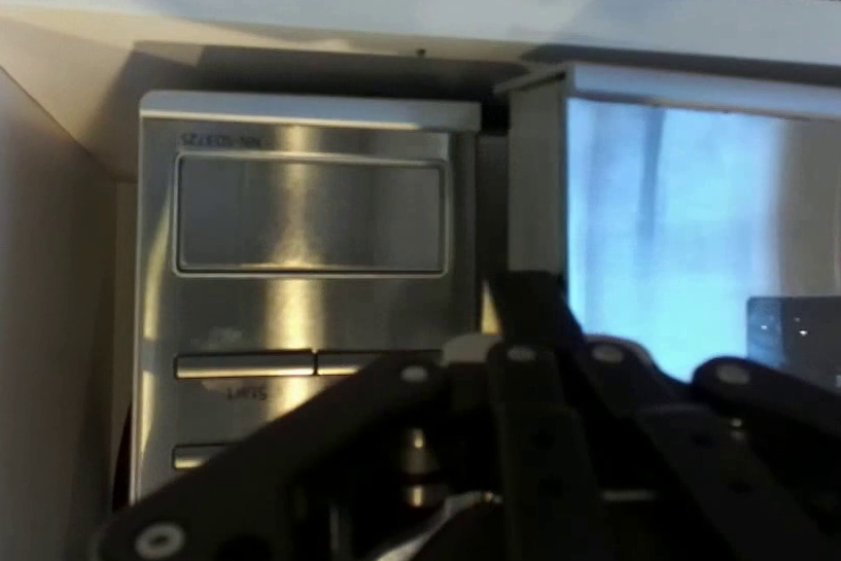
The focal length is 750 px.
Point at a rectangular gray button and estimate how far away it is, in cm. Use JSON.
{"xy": [245, 364], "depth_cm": 18.2}
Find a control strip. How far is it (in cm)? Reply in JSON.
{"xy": [301, 312], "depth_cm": 18.5}
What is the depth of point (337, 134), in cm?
18.8
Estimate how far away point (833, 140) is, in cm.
21.2
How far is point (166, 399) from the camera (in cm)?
18.0
